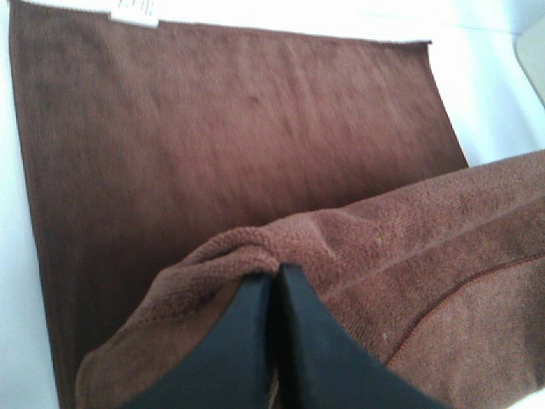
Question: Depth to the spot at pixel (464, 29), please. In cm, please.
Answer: The camera is 43.6 cm from the spot at pixel (464, 29).

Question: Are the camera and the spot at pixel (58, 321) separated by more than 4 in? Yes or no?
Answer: yes

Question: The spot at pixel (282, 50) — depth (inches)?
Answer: The camera is 11.9 in from the spot at pixel (282, 50).

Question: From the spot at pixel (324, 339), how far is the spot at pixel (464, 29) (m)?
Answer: Just about 0.446 m.

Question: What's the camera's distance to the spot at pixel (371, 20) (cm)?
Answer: About 36.4 cm from the camera.

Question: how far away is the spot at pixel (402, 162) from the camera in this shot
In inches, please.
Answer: The camera is 12.7 in from the spot at pixel (402, 162).

